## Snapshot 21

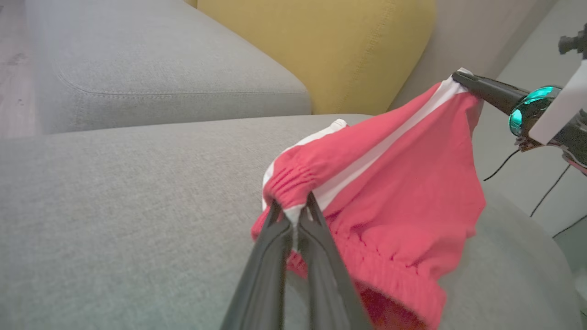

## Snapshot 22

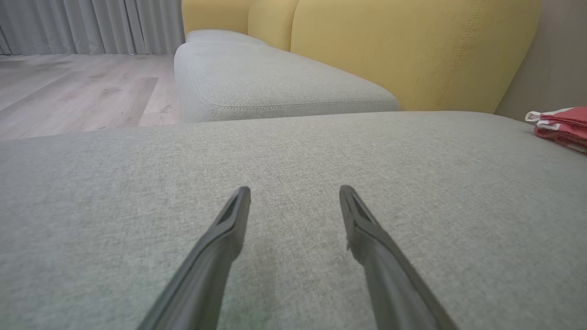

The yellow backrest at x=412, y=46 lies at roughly 0.631 m from the camera.
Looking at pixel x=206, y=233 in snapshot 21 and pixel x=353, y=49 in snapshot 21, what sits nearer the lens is pixel x=206, y=233 in snapshot 21.
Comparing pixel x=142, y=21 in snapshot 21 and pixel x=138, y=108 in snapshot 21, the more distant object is pixel x=142, y=21 in snapshot 21.
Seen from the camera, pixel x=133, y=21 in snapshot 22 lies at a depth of 2.605 m.
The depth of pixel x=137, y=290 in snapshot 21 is 0.118 m.
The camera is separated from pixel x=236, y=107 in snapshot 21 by 0.494 m.
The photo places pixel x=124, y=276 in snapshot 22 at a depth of 0.088 m.
